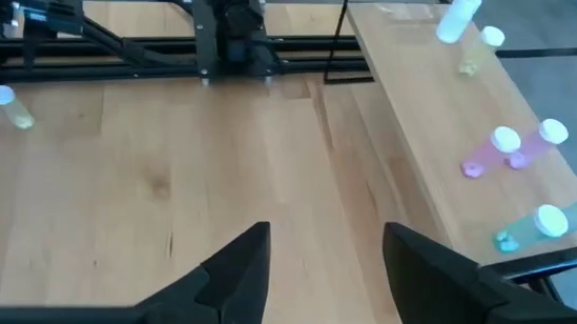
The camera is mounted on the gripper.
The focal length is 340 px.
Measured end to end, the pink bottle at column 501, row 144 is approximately 66 mm.
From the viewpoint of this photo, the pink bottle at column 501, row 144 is 322 mm away.
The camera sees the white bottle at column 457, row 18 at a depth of 450 mm.
